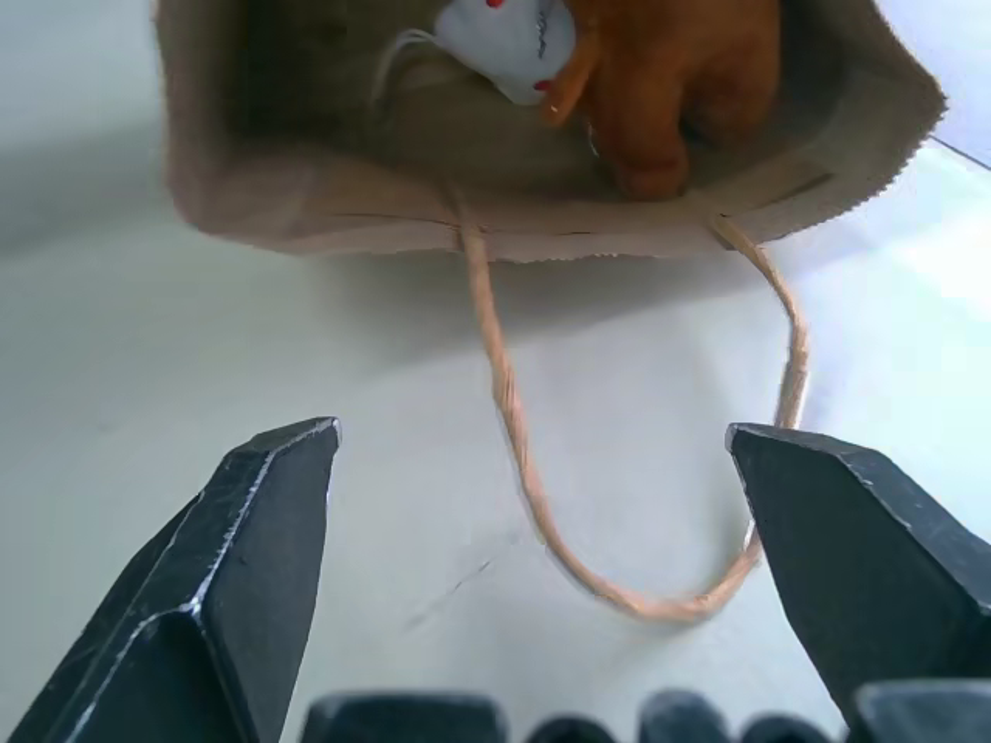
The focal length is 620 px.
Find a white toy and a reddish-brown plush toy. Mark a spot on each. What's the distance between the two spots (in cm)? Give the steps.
White toy: pixel (514, 42), depth ≈ 18.8 cm
Reddish-brown plush toy: pixel (655, 65), depth ≈ 16.8 cm
Gap in the image plane ≈ 4.2 cm
Depth gap = 18.8 − 16.8 = 2.0 cm
Straight-line distance = √(gap in the image plane² + depth gap²) = √(4.2² + 2.0²) = 4.7 cm
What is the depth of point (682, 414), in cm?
15.3
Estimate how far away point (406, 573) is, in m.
0.13
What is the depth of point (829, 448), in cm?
7.9
